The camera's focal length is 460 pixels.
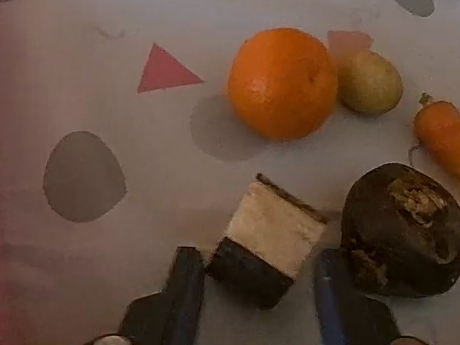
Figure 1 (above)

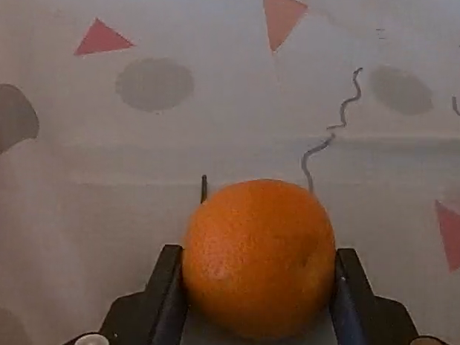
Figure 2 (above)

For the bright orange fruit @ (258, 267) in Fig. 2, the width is 0.04 m.
